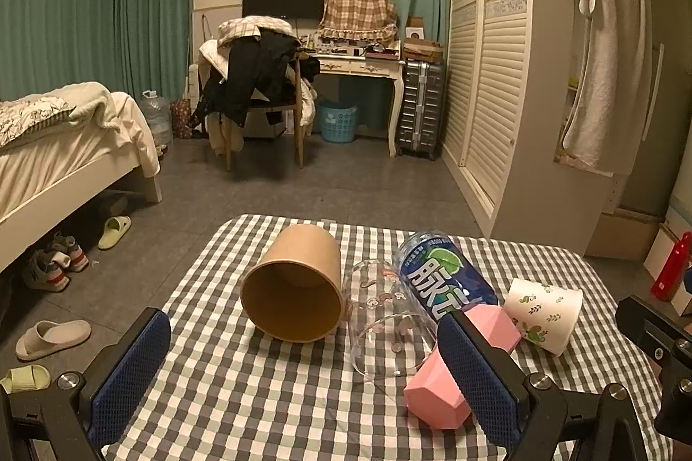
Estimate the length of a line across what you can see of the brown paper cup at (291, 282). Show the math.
Physical span ≈ 8.2 cm
Endpoints: (241, 285), (340, 281)
Span in the image = √((340 - 241)² + (285 - 281)²) = 99 px
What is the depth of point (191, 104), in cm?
262.7
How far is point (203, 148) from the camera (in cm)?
233.1
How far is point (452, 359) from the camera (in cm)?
9.4
